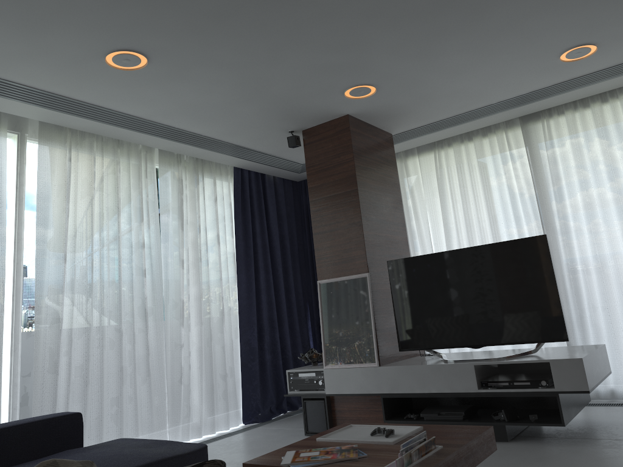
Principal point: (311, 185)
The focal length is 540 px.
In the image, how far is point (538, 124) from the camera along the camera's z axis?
5076 mm

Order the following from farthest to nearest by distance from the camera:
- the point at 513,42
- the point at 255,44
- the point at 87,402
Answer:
the point at 87,402 > the point at 513,42 > the point at 255,44

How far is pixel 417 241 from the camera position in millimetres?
5681

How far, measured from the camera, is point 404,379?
388 cm

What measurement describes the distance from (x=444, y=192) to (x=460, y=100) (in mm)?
1266

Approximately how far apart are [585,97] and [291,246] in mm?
3417

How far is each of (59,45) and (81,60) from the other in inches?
7.8

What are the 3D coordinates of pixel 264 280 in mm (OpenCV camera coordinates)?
(-504, 1010, 5742)

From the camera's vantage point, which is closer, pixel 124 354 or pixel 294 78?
pixel 294 78

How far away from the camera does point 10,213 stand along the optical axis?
3931 millimetres

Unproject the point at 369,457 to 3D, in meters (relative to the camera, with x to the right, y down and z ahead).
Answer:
(0.23, 1.07, 2.12)

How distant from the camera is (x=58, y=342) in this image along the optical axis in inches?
149

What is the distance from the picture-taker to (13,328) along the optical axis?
374cm

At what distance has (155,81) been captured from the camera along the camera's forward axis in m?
3.63

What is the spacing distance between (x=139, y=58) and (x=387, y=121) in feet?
7.66

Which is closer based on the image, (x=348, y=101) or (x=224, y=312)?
(x=348, y=101)

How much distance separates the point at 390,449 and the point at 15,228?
3.10 m

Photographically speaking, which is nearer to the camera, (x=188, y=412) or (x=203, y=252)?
(x=188, y=412)

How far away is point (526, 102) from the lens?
472 cm

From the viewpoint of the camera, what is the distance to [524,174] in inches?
200

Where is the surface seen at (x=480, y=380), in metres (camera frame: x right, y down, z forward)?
(1.15, 1.32, 3.64)

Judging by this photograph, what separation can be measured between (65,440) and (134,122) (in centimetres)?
228

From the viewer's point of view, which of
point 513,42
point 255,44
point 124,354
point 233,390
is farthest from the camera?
point 233,390
